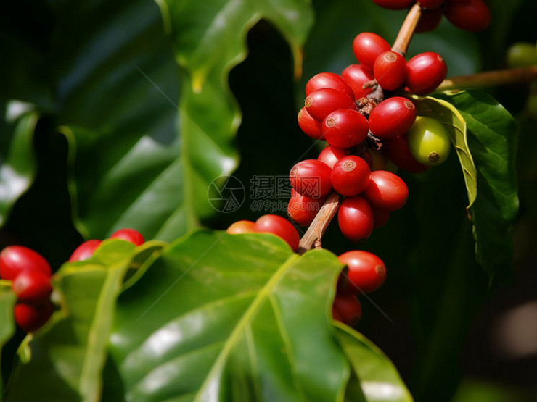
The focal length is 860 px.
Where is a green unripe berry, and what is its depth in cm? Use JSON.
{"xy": [429, 141], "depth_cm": 25.6}
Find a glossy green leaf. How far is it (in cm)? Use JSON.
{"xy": [490, 174], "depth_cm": 27.8}
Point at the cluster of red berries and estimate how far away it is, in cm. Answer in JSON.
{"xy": [358, 135], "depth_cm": 24.9}
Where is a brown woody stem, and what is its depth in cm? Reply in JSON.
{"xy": [499, 77], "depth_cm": 33.2}
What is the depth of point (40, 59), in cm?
39.1
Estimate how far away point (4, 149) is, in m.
0.367
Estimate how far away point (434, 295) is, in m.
0.393
